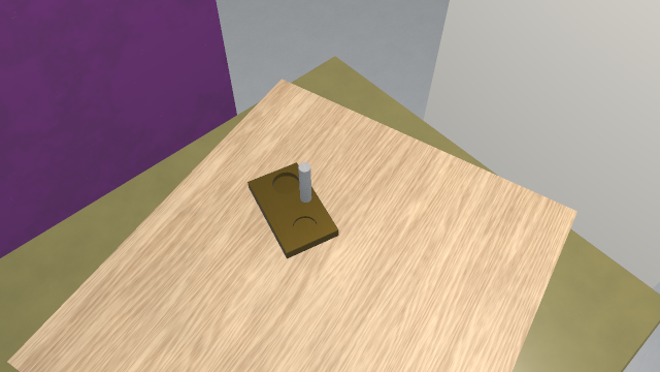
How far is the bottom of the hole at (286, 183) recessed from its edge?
~0.3 inches
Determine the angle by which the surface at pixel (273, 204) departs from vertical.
~90 degrees
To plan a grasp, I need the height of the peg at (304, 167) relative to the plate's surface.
~2.3 inches
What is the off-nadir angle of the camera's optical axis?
~36 degrees
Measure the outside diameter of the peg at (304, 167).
~0.5 inches
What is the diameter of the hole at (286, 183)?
~1.3 inches
